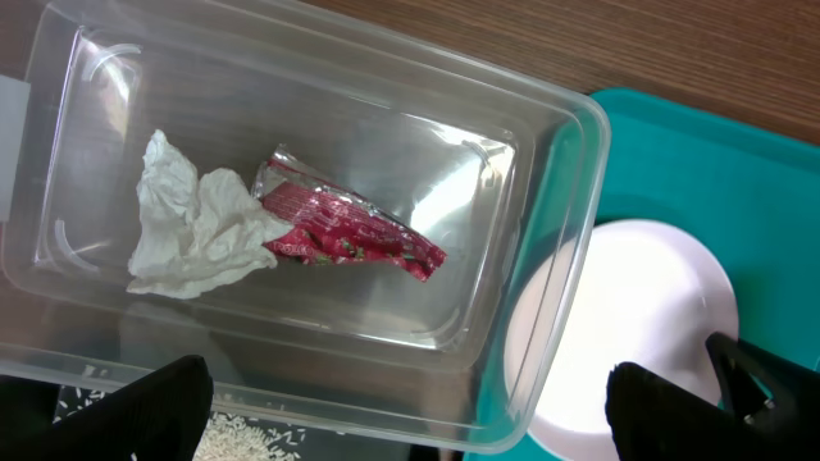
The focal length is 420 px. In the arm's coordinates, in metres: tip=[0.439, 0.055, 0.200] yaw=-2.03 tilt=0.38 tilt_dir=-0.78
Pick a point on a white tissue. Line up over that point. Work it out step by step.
White tissue: at (209, 226)
Spot straight below the gripper: (375, 259)
Gap right in the image ≈ -0.096 m
Gap up in the image ≈ 0.023 m
Image right, in the arm's axes = (cos(yaw), sin(yaw)) = (cos(-2.03), sin(-2.03)) = (-0.443, -0.896)
Image up, in the arm's axes = (-sin(yaw), cos(yaw)) = (0.896, -0.443)
Move = gap right × image right + gap up × image up = -0.096 × (-0.443, -0.896) + 0.023 × (0.896, -0.443) = (0.063, 0.076) m
Goal = tip + move = (0.439, 0.055) + (0.063, 0.076) = (0.502, 0.131) m
Length of the move = √(0.063² + 0.076²) = 0.099 m
Lined up before the move (within 0.02 m)? 0.099 ≥ 0.02, so no
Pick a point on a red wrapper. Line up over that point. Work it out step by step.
Red wrapper: at (346, 232)
Spot straight below the gripper: (375, 259)
Gap right in the image ≈ -0.018 m
Gap up in the image ≈ 0.018 m
Image right, in the arm's axes = (cos(yaw), sin(yaw)) = (cos(-2.03), sin(-2.03)) = (-0.443, -0.896)
Image up, in the arm's axes = (-sin(yaw), cos(yaw)) = (0.896, -0.443)
Move = gap right × image right + gap up × image up = -0.018 × (-0.443, -0.896) + 0.018 × (0.896, -0.443) = (0.024, 0.008) m
Goal = tip + move = (0.439, 0.055) + (0.024, 0.008) = (0.463, 0.063) m
Length of the move = √(0.024² + 0.008²) = 0.025 m
Lined up before the move (within 0.02 m)? 0.025 ≥ 0.02, so no
